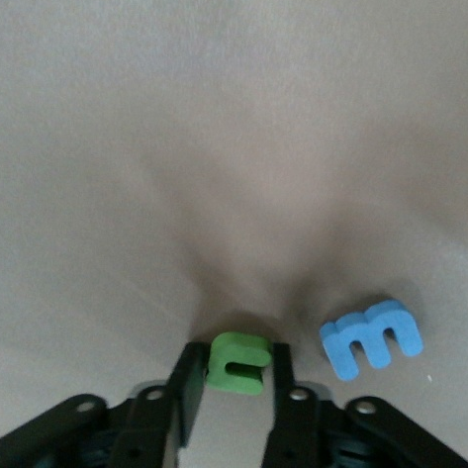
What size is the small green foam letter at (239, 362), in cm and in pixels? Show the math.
Actual size ≈ 2.4 cm
Endpoints: (234, 392), (244, 334)
Apparent size = √((244 − 234)² + (392 − 334)²) = 59 px
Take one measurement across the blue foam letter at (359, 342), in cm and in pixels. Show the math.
Actual size ≈ 3.6 cm
Endpoints: (326, 355), (416, 322)
Apparent size = √((416 − 326)² + (355 − 322)²) = 96 px
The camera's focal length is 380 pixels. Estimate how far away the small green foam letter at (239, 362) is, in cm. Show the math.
Distance = focal length × actual size ÷ apparent size = 380 × 2.4 ÷ 59 = 15.5 cm
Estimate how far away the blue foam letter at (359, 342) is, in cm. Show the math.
Distance = focal length × actual size ÷ apparent size = 380 × 3.6 ÷ 96 = 14.2 cm
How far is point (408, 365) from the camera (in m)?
0.159
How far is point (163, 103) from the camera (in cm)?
12.4
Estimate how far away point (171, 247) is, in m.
0.141
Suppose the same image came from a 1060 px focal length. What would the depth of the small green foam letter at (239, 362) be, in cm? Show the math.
Distance = focal length × actual size ÷ apparent size = 1060 × 2.4 ÷ 59 = 43.1 cm
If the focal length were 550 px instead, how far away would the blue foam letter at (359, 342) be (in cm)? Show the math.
Distance = focal length × actual size ÷ apparent size = 550 × 3.6 ÷ 96 = 20.6 cm
